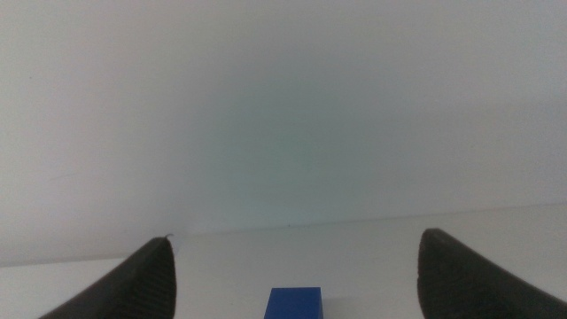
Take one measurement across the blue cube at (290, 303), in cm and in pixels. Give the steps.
Physical size ≈ 5.2 cm
Edge pixels: (267, 303), (322, 303)
Apparent size = 322 - 267 = 55 px
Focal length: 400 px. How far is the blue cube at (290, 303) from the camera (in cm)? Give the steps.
Depth = focal length · physical size / apparent size = 400 · 5.2 / 55 = 37.8 cm
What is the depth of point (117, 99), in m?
0.601
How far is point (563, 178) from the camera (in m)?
0.626
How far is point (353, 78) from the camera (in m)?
0.583
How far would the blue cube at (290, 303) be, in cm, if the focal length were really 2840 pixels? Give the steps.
Depth = focal length · physical size / apparent size = 2840 · 5.2 / 55 = 268.5 cm
